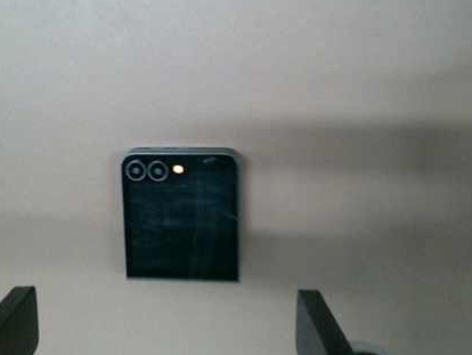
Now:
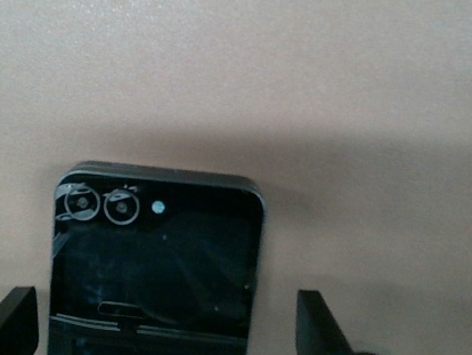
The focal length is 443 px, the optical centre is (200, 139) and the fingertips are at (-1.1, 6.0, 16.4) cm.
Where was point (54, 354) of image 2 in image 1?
[130, 255]
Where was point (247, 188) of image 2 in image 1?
[227, 154]
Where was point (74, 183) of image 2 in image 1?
[130, 160]
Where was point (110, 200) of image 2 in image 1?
[150, 167]
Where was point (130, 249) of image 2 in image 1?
[165, 195]
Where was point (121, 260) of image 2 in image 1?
[161, 202]
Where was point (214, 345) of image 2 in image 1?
[220, 248]
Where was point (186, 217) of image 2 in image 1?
[194, 173]
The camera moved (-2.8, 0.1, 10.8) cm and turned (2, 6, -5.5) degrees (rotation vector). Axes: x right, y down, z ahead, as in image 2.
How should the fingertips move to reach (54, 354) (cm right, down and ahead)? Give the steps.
Same point in image 1: (130, 255)
Lens distortion: small
Corrected for the turn = (130, 255) rotated by (-2, -6, 5.5) degrees = (69, 265)
Shift in y = 265 - 354 = -89 px
Pixels from centre = 265 - 139 = 126 px
Depth = (focal length * move down - pixels from centre * move ahead) / shift = (443 * 0.1 - 126 * 10.8) / (-89) = (44.3 - 1360.8) / (-89) = -1316.5 / (-89) = 14.8 cm
Right of the camera = (x - centre x) * depth / focal length = (54 - 200) * 14.8 / 443 = -4.9 cm
Down from the camera = (y - centre y) * depth / focal length = (354 - 139) * 14.8 / 443 = 7.2 cm
Offset = (right, down, depth) - fingertips = (-4.9, 7.2, 14.8) - (-1.1, 6.0, 16.4) = (-3.8, 1.2, -1.6) cm
Between the fingers? maybe
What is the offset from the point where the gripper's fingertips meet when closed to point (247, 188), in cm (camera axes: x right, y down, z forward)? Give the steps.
Same point in image 1: (227, 154)
Lens distortion: small
Corrected for the turn = (227, 154) rotated by (-2, -6, 5.5) degrees = (178, 170)
Shift in x = 178 - 247 = -69 px
Pixels from centre = 178 - 200 = -22 px
Depth = (focal length * move right - pixels from centre * move ahead) / shift = (443 * (-2.8) - (-22) * 10.8) / (-69) = (-1240.4 - (-237.6)) / (-69) = -1002.8 / (-69) = 14.5 cm
Right of the camera = (x - centre x) * depth / focal length = (247 - 200) * 14.5 / 443 = 1.5 cm
Down from the camera = (y - centre y) * depth / focal length = (188 - 139) * 14.5 / 443 = 1.6 cm
Offset = (right, down, depth) - fingertips = (1.5, 1.6, 14.5) - (-1.1, 6.0, 16.4) = (2.6, -4.4, -1.9) cm
Between the fingers? no
